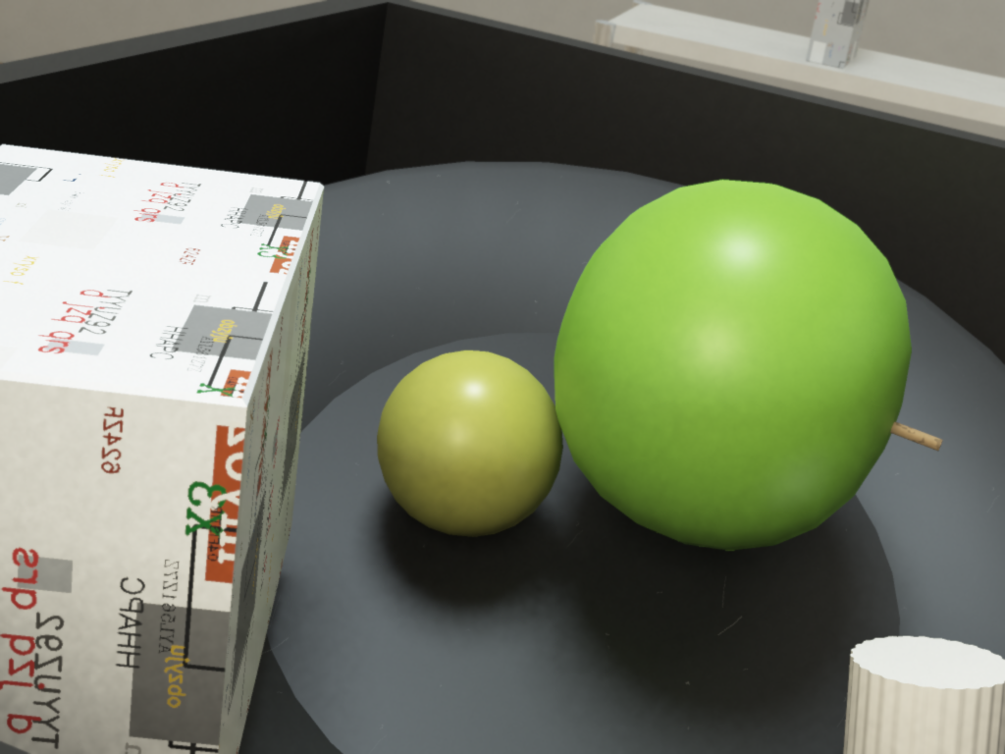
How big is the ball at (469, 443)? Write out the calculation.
Actual size ≈ 3.9 cm
Edges: (444, 355), (494, 532)
Size in the image = √((494 - 444)² + (532 - 355)²) = 184 px
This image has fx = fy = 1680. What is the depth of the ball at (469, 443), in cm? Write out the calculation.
Distance from the camera = focal length × actual size / size in the image = 1680 × 3.9 / 184 = 35.6 cm
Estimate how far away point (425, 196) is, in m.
0.429
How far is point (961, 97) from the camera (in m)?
1.608
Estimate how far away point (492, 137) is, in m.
0.527
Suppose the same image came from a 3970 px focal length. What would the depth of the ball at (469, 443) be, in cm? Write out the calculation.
Distance from the camera = focal length × actual size / size in the image = 3970 × 3.9 / 184 = 84.1 cm
